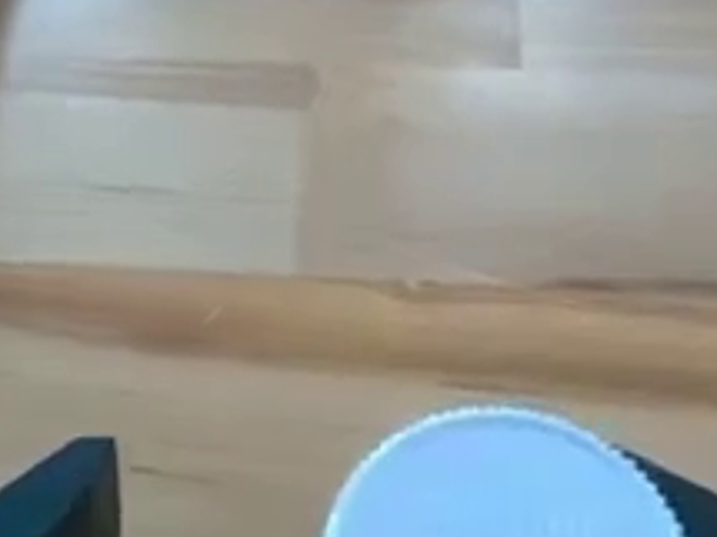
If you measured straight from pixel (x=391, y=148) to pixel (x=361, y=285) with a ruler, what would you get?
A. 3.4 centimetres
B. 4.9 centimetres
A.
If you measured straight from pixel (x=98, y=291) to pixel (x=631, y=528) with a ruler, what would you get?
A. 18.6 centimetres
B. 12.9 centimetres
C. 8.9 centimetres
B.
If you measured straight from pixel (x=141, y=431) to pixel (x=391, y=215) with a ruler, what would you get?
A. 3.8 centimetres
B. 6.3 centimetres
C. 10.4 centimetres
B.
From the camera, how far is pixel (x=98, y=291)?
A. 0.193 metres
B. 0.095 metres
A.
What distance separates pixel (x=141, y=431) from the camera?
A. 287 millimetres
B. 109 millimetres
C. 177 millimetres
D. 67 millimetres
C.
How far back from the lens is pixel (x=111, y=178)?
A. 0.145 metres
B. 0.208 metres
B.
